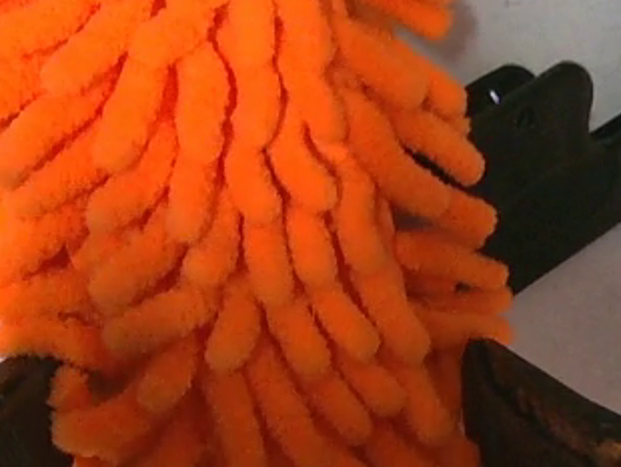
When you look at this photo, can you tell me which of the two, pixel (x=171, y=135) or pixel (x=439, y=45), is positioned farther away from the camera that took it?
=> pixel (x=439, y=45)
How far from the camera would you say pixel (x=323, y=183) is?
=> 127 mm
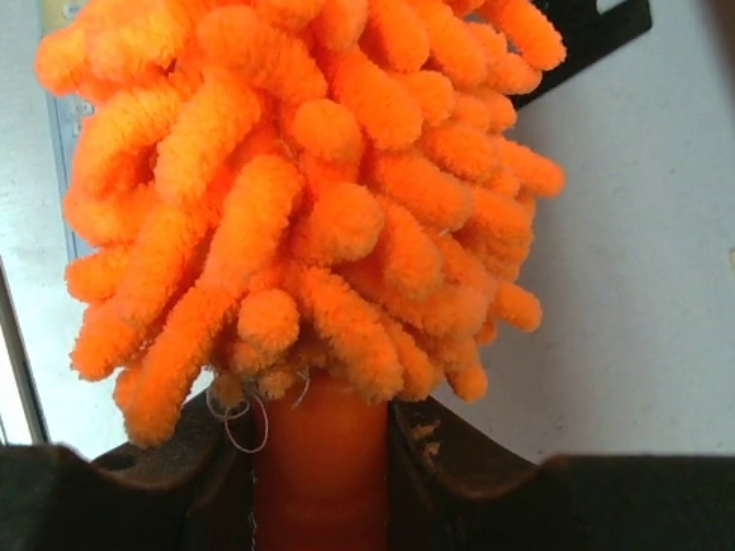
When you look at this photo, can you tell me which of the two, pixel (x=241, y=357) or pixel (x=533, y=350), is positioned farther away from the camera that took it?
=> pixel (x=533, y=350)
How far from the camera would you say pixel (x=395, y=470) is?
=> 77 mm
